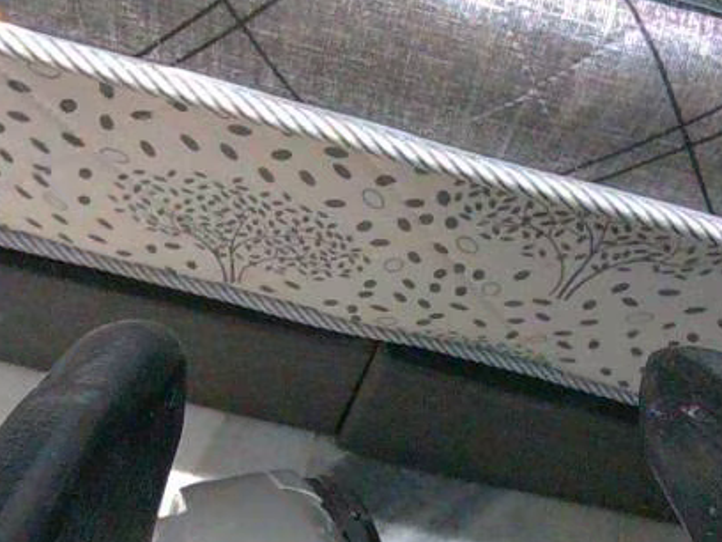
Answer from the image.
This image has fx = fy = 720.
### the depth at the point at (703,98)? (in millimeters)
Approximately 219 millimeters.

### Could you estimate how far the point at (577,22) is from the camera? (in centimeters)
Somewhere near 21.3 centimeters.

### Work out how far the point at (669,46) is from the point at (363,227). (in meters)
Roughly 0.122 meters.

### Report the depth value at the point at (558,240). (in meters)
Estimated at 0.266 meters.

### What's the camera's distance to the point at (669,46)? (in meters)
Around 0.213 meters.

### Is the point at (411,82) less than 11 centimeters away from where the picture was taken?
No.

